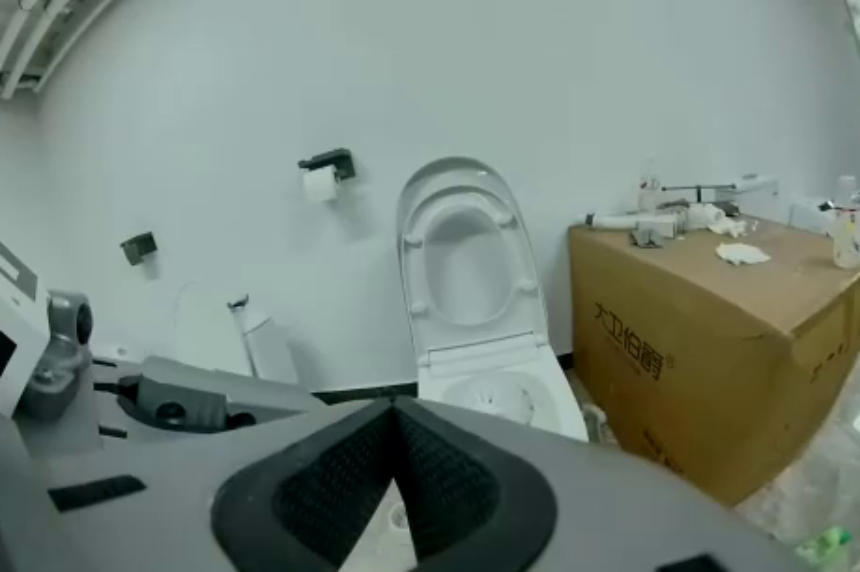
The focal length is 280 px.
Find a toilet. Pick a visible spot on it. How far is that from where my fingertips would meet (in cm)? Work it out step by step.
Where the fingertips would meet: pixel (377, 393), depth ≈ 10.7 cm
Toilet: pixel (494, 386), depth ≈ 71.2 cm
Ahead = object depth − fingertip depth = 71.2 − 10.7 = 60.5 cm
Right of the fingertips ≈ 28.0 cm
Down from the fingertips ≈ 28.9 cm
Distance = √(ahead² + right² + down²) = √(60.5² + 28.0² + 28.9²) = 72.7 cm
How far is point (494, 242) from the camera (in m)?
0.776
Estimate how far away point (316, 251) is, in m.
1.117
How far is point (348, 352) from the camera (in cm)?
123.3
